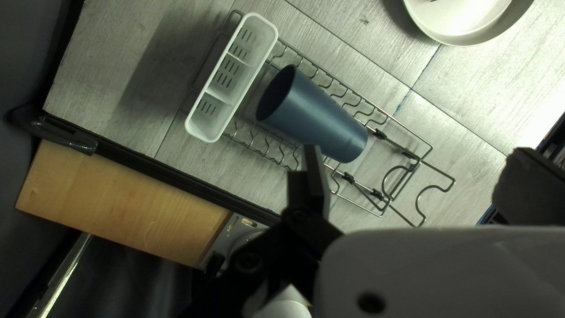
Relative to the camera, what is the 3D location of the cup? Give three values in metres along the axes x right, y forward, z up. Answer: (0.022, 0.395, 0.060)
